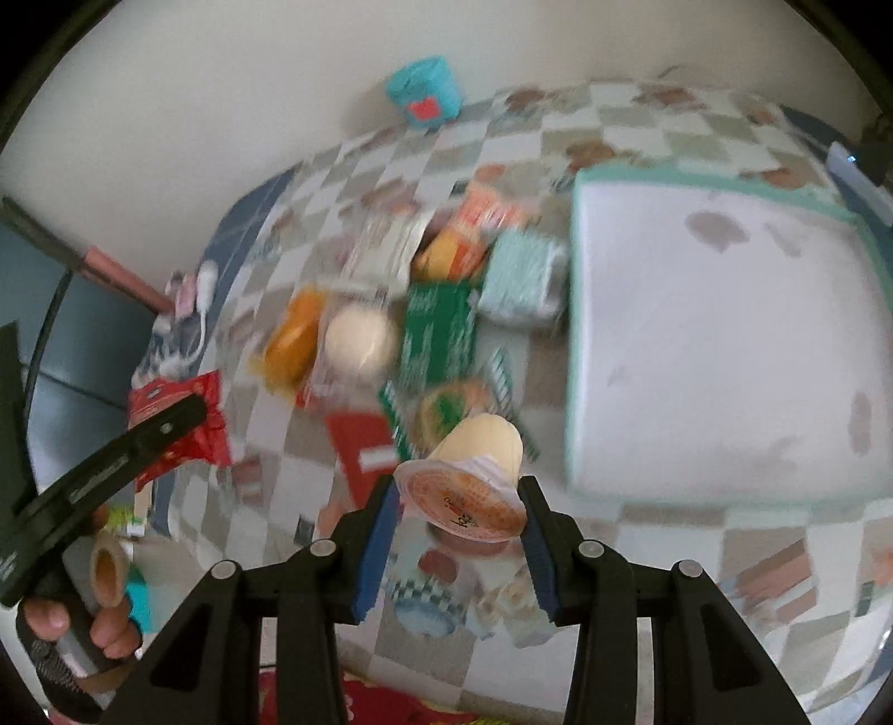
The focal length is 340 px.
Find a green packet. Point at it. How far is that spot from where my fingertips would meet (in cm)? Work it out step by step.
Where the fingertips would meet: pixel (455, 487), depth ≈ 12.9 cm
Green packet: pixel (438, 325), depth ≈ 21.1 cm
Ahead = object depth - fingertip depth = 21.1 - 12.9 = 8.2 cm
Right of the fingertips ≈ -1.0 cm
Down from the fingertips ≈ -7.8 cm
Total distance = √(ahead² + right² + down²) = √(8.2² + (-1.0)² + (-7.8)²) = 11.4 cm
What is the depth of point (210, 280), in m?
0.450
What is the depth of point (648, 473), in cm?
16.4
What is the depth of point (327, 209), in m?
0.384
